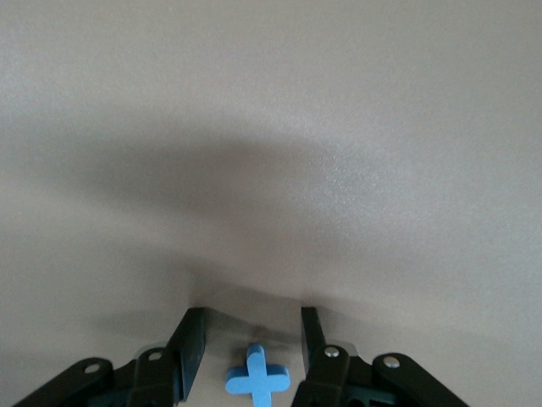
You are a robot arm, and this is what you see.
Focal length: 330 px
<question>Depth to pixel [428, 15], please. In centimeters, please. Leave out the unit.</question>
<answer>14.2</answer>
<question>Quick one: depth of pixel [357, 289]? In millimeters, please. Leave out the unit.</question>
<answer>154</answer>
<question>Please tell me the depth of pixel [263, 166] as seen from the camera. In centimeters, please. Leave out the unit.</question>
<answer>14.7</answer>
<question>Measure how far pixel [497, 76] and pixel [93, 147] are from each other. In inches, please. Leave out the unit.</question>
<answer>7.2</answer>
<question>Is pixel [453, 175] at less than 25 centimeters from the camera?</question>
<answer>yes</answer>
